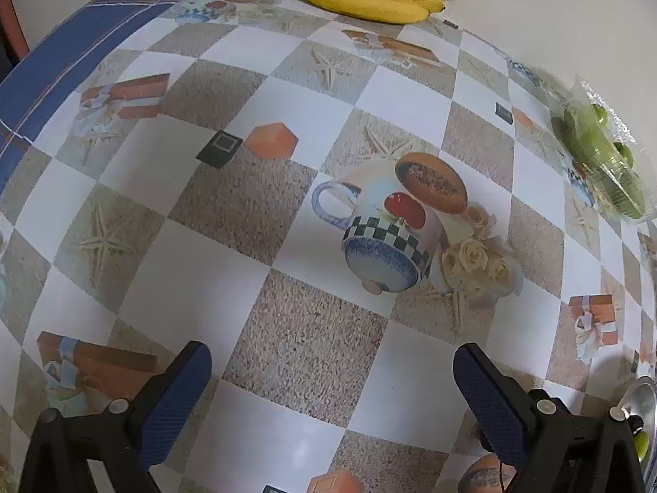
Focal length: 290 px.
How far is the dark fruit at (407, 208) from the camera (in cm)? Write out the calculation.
Actual span ≈ 2.6 cm
Opposite edges: (388, 195), (425, 221)
Span in the image = √((425 - 388)² + (221 - 195)²) = 45 px
Depth = focal length · actual span / span in the image = 290 · 2.6 / 45 = 16.8 cm
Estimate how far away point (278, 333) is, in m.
0.136
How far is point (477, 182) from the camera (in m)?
0.182
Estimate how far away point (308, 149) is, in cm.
16.6
